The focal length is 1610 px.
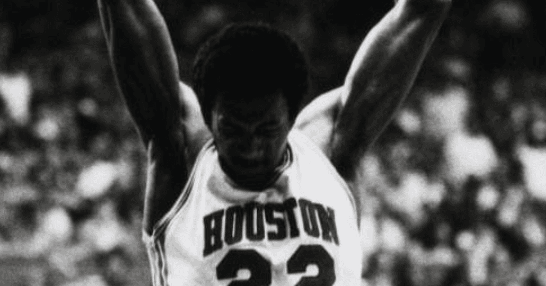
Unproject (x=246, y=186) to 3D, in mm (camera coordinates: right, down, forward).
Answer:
(-71, 118, 4333)

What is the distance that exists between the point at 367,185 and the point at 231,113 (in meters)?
11.4

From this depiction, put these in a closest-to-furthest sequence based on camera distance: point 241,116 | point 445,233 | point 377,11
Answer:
point 241,116
point 445,233
point 377,11

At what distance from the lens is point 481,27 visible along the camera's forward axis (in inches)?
740

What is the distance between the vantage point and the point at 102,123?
15656 mm

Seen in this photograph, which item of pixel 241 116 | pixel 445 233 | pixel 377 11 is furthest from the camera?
pixel 377 11

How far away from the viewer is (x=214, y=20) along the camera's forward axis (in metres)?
17.8

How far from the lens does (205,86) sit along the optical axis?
4199 mm

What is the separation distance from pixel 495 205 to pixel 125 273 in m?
3.99

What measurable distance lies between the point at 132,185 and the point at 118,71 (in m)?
10.4

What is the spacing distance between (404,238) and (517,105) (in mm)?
3309

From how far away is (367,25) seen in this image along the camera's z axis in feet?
61.2

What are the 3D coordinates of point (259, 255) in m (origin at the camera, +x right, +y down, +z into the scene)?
(-0.04, 0.29, 4.22)

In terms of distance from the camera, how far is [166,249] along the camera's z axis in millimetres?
4340

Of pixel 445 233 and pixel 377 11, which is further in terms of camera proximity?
pixel 377 11

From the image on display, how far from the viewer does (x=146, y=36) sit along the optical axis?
426cm

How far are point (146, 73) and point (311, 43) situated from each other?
13747mm

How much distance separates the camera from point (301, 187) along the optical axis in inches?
171

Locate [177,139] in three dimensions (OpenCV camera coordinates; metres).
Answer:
(-0.26, -0.01, 4.40)

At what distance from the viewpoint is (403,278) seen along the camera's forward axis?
14.2m

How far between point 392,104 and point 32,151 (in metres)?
10.4

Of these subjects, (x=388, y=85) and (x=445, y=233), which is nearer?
(x=388, y=85)

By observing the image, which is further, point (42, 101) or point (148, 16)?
point (42, 101)
